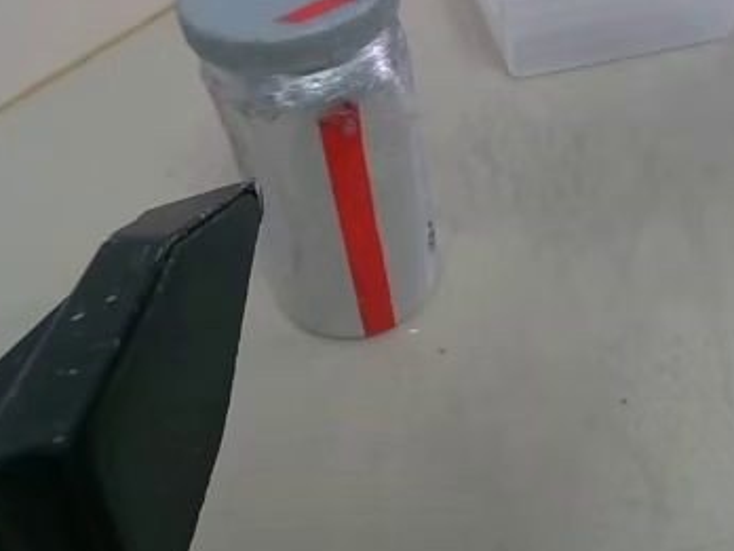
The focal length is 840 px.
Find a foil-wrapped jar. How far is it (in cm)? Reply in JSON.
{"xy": [285, 11], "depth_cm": 17.5}
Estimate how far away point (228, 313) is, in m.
0.090
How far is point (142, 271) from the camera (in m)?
0.072
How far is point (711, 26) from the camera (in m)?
0.319
